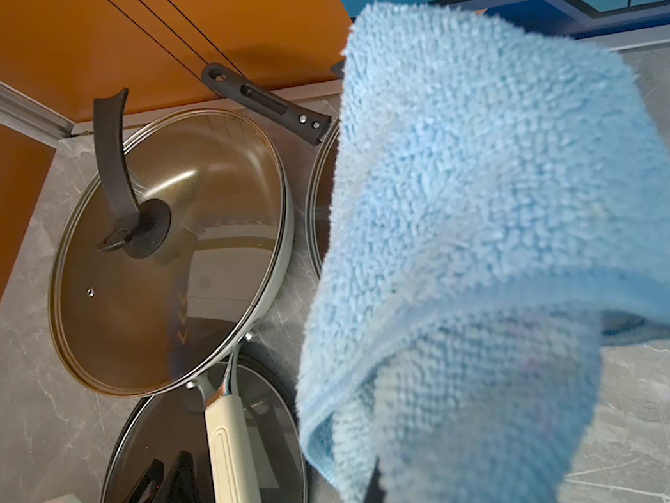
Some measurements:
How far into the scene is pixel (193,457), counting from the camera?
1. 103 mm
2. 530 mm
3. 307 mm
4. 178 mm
2. 530 mm
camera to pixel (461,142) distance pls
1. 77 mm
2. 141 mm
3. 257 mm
1. 77 mm
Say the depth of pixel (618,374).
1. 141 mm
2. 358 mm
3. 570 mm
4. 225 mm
2. 358 mm
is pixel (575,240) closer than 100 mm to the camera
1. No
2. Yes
2. Yes
